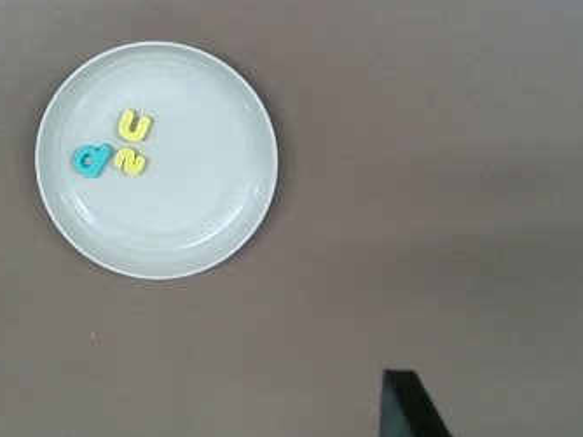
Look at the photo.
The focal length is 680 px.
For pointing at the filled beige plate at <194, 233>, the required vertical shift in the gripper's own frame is down.
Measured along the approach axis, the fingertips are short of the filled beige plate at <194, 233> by 41.3 cm.
